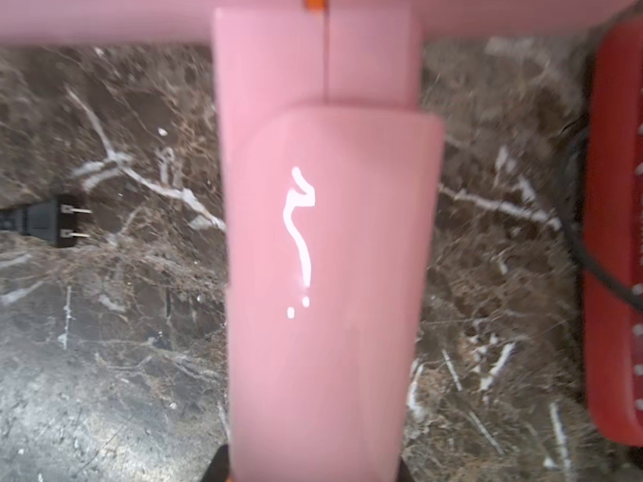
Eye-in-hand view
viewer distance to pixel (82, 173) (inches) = 8.2
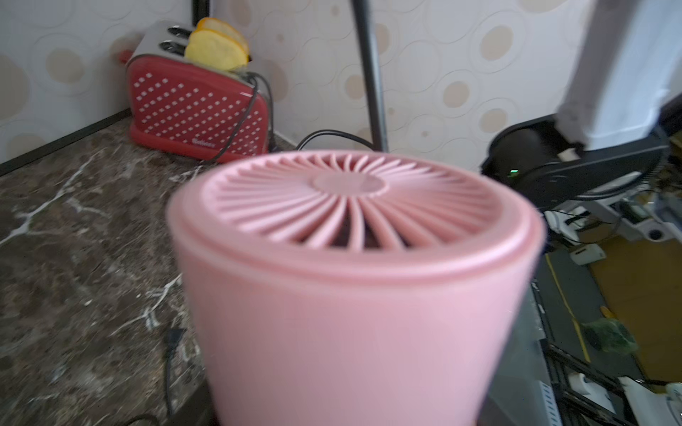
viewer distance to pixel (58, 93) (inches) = 17.5
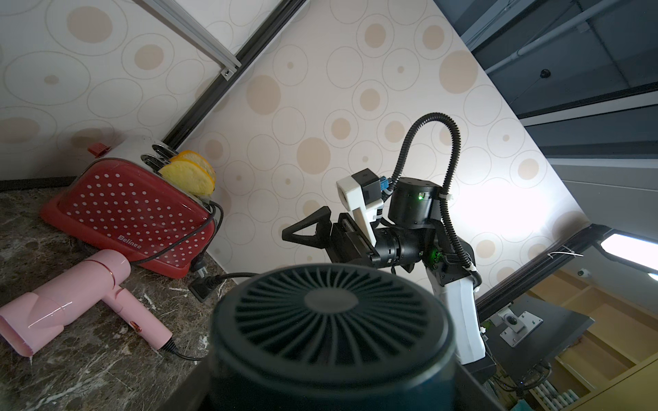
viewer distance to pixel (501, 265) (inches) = 29.0
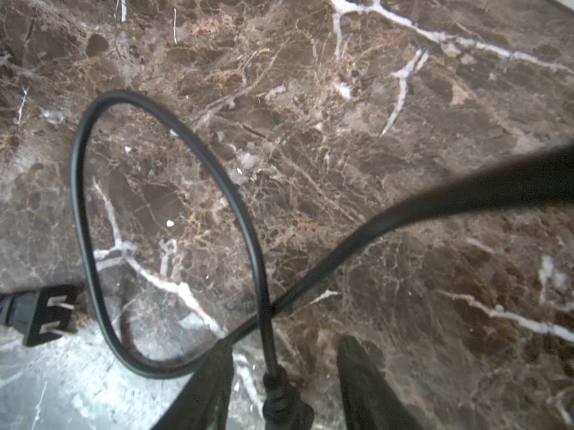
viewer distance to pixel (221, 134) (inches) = 6.2
